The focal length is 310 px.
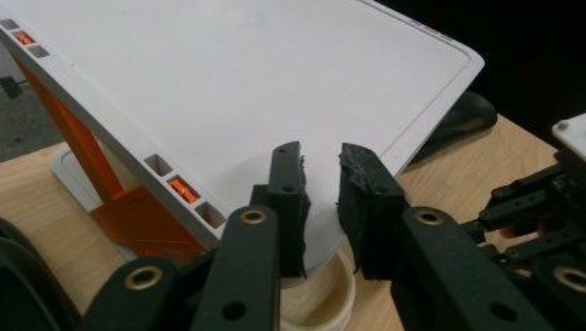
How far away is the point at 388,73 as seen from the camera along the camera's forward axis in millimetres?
190

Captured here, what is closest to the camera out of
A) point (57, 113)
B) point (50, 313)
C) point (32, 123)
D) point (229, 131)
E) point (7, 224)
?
point (229, 131)

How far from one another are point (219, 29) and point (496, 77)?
765 mm

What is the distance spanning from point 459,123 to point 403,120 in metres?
0.299

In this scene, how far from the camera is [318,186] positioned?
0.107 metres

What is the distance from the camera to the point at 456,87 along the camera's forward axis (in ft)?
0.623

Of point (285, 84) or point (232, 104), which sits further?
point (285, 84)

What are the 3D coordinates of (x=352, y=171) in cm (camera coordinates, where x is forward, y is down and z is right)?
(8.7, 0.2, 1.7)

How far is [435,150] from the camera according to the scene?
0.406 meters

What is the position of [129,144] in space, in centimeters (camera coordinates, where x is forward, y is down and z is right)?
(9.4, -0.6, -5.0)

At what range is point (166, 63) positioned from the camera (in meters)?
0.149

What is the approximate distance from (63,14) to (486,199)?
1.451ft

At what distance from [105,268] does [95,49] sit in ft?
0.573

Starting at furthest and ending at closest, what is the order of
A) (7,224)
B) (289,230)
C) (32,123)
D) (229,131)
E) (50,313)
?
(32,123)
(7,224)
(50,313)
(229,131)
(289,230)

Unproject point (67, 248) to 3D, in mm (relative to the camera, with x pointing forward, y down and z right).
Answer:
(242, 66, -178)

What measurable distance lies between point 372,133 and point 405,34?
0.453 feet

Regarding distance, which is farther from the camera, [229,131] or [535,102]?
[535,102]

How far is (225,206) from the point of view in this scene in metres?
0.093

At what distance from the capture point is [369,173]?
8.2 centimetres

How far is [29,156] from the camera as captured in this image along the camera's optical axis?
28.7 cm

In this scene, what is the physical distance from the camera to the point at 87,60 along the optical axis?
13.3 centimetres

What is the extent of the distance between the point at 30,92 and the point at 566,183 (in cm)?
157.9

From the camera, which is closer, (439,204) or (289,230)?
(289,230)
